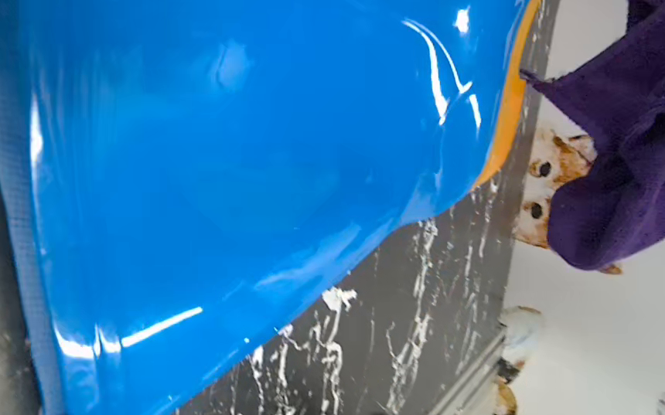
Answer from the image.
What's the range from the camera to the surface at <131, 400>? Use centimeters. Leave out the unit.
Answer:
16.4
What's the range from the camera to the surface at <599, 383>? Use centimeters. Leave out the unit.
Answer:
68.2
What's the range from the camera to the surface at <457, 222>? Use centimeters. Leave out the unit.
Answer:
47.2
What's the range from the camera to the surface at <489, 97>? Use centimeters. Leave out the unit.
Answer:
27.1
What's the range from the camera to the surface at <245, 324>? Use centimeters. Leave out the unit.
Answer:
19.6
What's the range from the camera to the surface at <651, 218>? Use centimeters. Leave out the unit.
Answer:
28.7
